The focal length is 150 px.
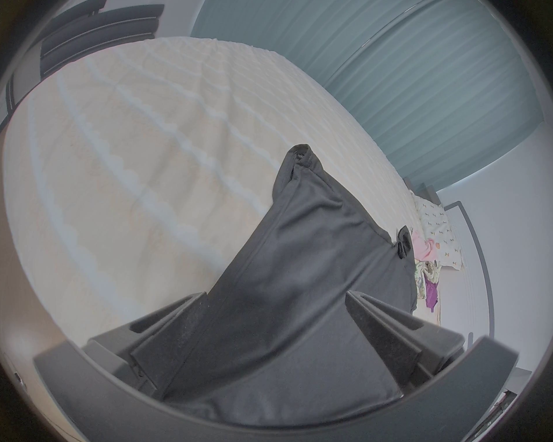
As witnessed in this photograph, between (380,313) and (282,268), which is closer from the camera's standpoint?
(380,313)

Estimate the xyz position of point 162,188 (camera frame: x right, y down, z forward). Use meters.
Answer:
(-0.107, -0.031, 0.120)

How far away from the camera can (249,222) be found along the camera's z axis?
16.0cm

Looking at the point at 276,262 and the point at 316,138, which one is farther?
the point at 316,138

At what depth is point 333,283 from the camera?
18.5 centimetres

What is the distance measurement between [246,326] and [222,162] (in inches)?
6.80

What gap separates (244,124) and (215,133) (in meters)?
0.061

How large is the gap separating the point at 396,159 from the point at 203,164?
181.3 centimetres

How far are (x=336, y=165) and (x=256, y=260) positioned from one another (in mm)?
302

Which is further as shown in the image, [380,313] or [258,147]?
[258,147]

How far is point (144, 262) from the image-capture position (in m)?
0.094

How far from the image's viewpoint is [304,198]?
21.4 centimetres

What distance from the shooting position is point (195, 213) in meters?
0.131

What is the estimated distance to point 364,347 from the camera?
17.1 cm

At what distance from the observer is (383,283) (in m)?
0.269

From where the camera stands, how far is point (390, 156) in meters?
1.260

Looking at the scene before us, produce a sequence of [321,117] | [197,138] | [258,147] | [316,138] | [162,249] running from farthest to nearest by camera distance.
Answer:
[321,117]
[316,138]
[258,147]
[197,138]
[162,249]

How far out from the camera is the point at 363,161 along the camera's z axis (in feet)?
1.605

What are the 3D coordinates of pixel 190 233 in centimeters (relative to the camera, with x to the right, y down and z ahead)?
(-7.6, 1.1, 12.3)

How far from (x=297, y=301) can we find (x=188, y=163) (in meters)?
0.187

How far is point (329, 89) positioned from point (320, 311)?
1.614m

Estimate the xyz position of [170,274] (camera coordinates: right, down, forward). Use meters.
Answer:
(-0.085, 0.043, 0.102)

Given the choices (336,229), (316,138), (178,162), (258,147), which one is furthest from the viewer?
(316,138)
